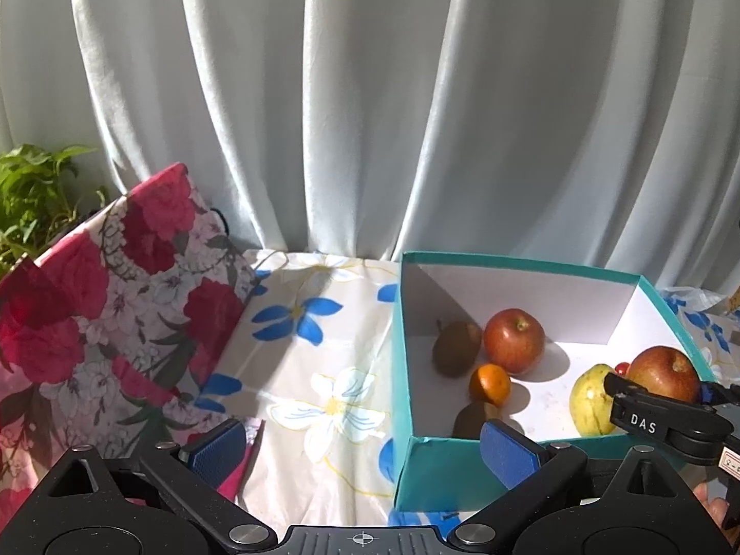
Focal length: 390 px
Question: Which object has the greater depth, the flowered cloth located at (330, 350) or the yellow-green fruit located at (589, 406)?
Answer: I'd go with the flowered cloth.

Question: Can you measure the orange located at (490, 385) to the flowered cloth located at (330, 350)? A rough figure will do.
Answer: I'd say 170 mm.

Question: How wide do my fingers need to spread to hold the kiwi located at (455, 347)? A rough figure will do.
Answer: Probably around 46 mm.

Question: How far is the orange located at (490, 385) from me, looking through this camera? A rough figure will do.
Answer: I'd say 328 mm.

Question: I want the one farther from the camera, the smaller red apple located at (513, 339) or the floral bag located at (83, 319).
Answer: The smaller red apple is more distant.

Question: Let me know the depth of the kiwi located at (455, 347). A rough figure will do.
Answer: It's roughly 369 mm from the lens.

